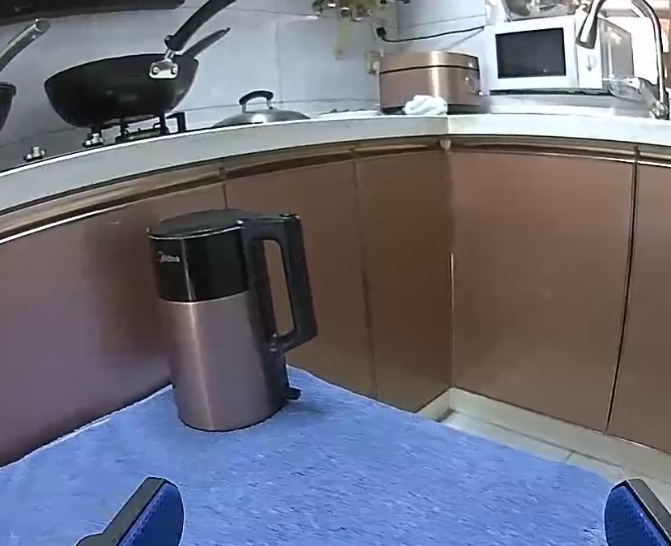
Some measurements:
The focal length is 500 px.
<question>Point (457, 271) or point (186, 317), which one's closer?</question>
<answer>Point (186, 317).</answer>
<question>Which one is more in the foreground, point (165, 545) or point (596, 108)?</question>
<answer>Point (165, 545).</answer>
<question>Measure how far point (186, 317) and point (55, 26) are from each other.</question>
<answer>94.3 cm.</answer>
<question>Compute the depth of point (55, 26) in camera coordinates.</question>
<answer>96.8 cm.</answer>
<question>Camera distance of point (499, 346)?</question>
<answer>117.2 cm.</answer>
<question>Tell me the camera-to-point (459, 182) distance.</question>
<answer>114.6 cm.</answer>
